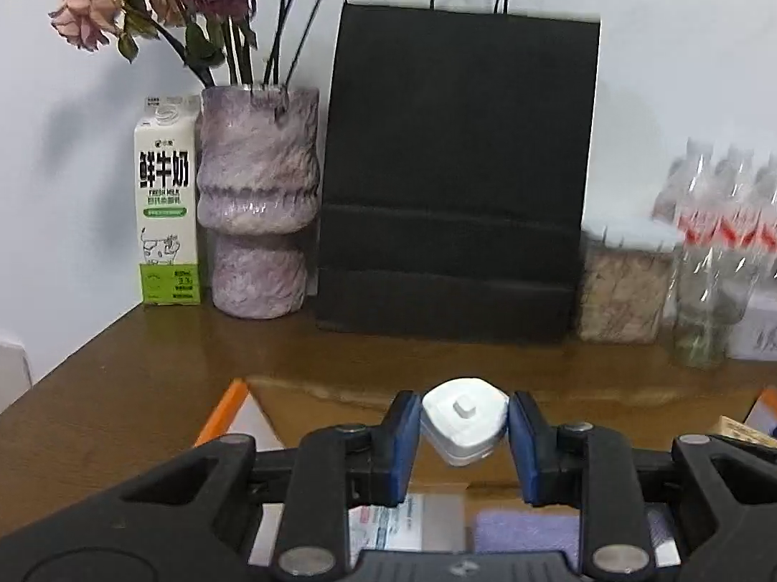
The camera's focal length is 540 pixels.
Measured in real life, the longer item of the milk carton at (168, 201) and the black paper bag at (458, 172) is the black paper bag.
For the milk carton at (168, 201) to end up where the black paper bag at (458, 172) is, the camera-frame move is 0.312 m right, 0.018 m up and 0.011 m back.
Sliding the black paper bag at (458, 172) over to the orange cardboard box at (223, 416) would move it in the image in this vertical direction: down.
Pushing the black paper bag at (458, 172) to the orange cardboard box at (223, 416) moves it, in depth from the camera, closer
